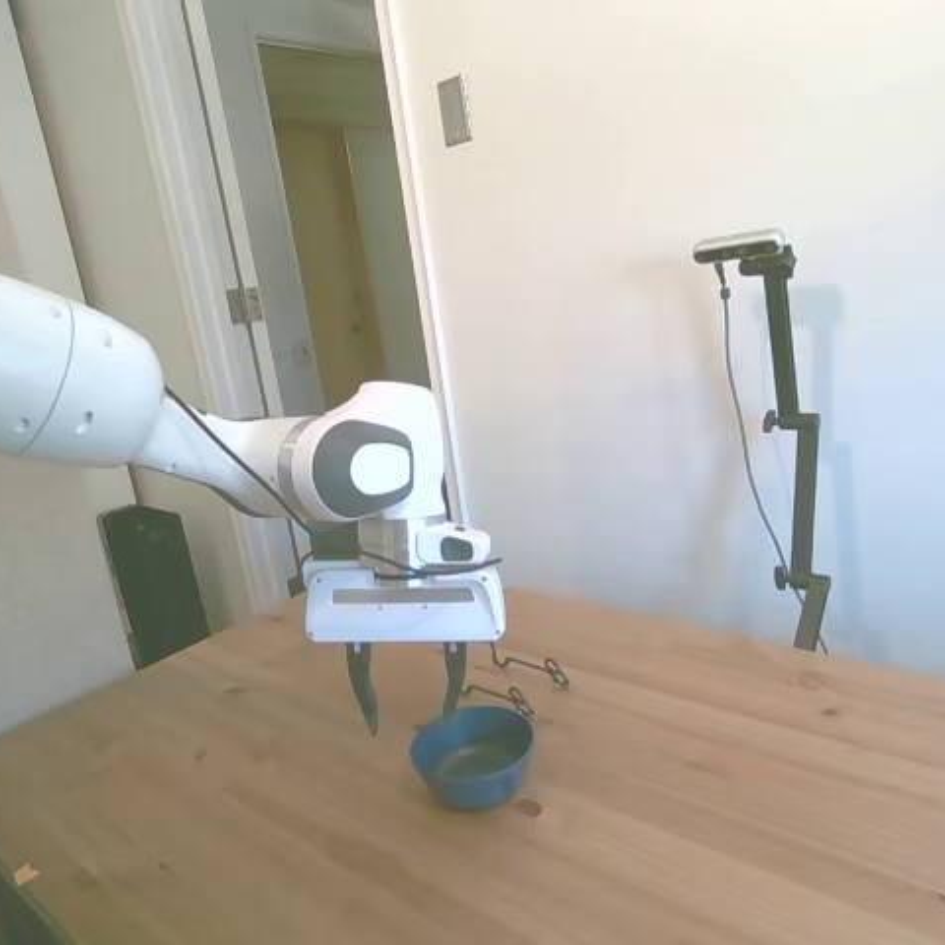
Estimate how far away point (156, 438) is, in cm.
63.5
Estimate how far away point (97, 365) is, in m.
0.484
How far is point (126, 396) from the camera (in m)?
0.502
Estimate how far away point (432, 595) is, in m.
0.759
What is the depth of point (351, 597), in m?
0.767
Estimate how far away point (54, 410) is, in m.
0.470
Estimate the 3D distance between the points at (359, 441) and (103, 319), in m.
0.221
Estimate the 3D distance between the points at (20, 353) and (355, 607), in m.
0.398
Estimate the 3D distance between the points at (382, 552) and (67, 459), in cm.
29.9
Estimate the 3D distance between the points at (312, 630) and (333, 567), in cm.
6.7
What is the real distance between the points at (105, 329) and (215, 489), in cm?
24.2
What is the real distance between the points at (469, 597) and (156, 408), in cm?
34.6
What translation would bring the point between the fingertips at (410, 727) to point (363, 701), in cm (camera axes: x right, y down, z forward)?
-4.6, -2.8, -0.8
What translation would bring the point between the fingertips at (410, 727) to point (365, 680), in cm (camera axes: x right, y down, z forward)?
-4.4, -5.0, -1.0
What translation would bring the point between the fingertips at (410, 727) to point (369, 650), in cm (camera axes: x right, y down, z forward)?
-4.0, -8.0, -1.2
